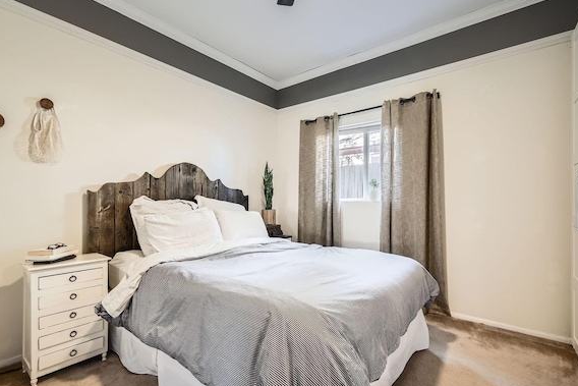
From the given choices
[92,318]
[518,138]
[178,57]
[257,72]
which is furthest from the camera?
[257,72]

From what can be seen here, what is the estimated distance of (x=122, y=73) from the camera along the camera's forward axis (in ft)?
8.53

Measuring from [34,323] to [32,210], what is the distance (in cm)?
83

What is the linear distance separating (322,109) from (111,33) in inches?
94.6

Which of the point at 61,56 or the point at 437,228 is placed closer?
the point at 61,56

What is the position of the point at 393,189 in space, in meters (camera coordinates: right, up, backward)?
(1.14, 0.03, -3.04)

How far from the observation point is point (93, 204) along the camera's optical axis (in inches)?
91.0

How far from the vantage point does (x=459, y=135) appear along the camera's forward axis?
2.76 meters

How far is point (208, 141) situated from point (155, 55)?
38.7 inches

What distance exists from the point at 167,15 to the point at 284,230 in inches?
113

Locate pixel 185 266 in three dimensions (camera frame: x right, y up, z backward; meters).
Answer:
(-0.67, -0.47, -1.79)

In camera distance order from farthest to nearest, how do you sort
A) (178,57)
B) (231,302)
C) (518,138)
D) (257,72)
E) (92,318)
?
(257,72) > (178,57) > (518,138) > (92,318) > (231,302)

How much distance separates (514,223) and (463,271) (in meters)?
0.62

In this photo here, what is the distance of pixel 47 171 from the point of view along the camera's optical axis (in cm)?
213

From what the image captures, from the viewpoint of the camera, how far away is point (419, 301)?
187 cm

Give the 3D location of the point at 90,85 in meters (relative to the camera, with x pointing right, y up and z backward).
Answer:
(-1.68, 0.91, -2.39)

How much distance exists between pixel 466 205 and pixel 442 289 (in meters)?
0.86

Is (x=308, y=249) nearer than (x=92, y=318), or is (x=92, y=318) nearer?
(x=92, y=318)

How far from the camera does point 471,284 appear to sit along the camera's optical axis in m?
2.64

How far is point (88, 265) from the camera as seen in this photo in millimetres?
1922

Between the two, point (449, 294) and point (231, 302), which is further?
point (449, 294)

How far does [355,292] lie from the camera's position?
1.38 metres

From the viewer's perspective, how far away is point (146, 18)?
2711mm
